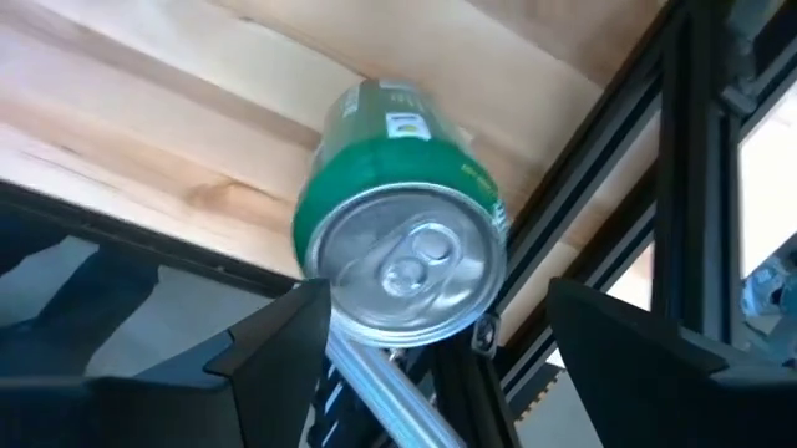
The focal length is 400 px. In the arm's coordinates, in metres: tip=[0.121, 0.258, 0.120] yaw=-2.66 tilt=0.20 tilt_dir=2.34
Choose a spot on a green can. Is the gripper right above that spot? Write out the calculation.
Green can: at (399, 254)
Spot straight below the gripper: (442, 276)
Offset right in the picture: about -0.012 m
Offset up in the picture: about 0.007 m
Picture right, in the arm's axes = (cos(yaw), sin(yaw)) = (cos(-2.66), sin(-2.66)) = (-0.886, -0.463)
Picture up, in the arm's axes = (-sin(yaw), cos(yaw)) = (0.463, -0.886)
Move = offset right * picture right + offset up * picture up = -0.012 * (-0.886, -0.463) + 0.007 * (0.463, -0.886) = (0.014, -0.001) m
Goal = tip + move = (0.121, 0.258) + (0.014, -0.001) = (0.135, 0.257) m
Distance to move = sqrt(0.014^2 + (-0.001)^2) = 0.014 m
Lined up (within 0.02 m)? 0.014 < 0.02, so yes
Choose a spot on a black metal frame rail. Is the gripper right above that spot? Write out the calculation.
Black metal frame rail: at (697, 187)
Spot straight below the gripper: (442, 276)
Offset right in the picture: about 0.096 m
Offset up in the picture: about 0.009 m
Picture right, in the arm's axes = (cos(yaw), sin(yaw)) = (cos(-2.66), sin(-2.66)) = (-0.886, -0.463)
Picture up, in the arm's axes = (-sin(yaw), cos(yaw)) = (0.463, -0.886)
Move = offset right * picture right + offset up * picture up = 0.096 * (-0.886, -0.463) + 0.009 * (0.463, -0.886) = (-0.081, -0.052) m
Goal = tip + move = (0.121, 0.258) + (-0.081, -0.052) = (0.040, 0.206) m
Distance to move = sqrt((-0.081)^2 + (-0.052)^2) = 0.096 m
Lined up (within 0.02 m)? 0.096 >= 0.02, so no
